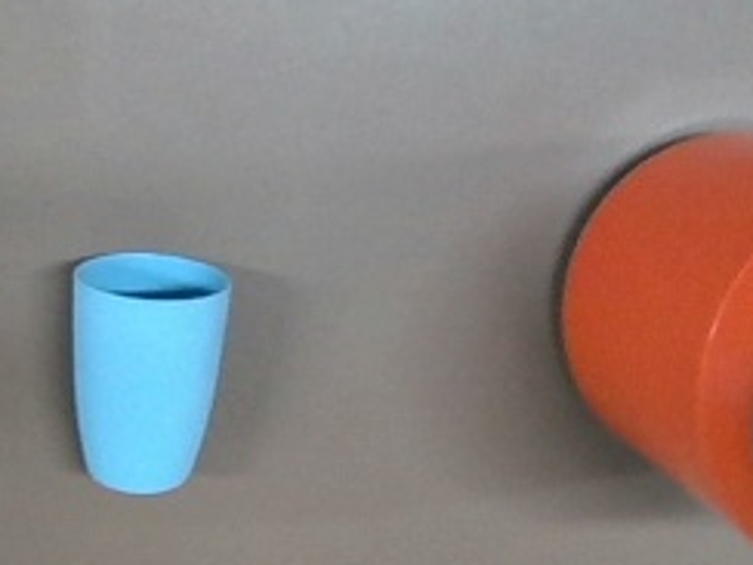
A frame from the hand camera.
Input: How wide should I open the fingers to get around the cup at [149, 310]?
A: 5 cm
B: 7 cm
Output: B
Input: Please tell me how long the cup at [149, 310] is.
A: 2 cm
B: 7 cm
C: 12 cm
D: 4 cm
Output: C
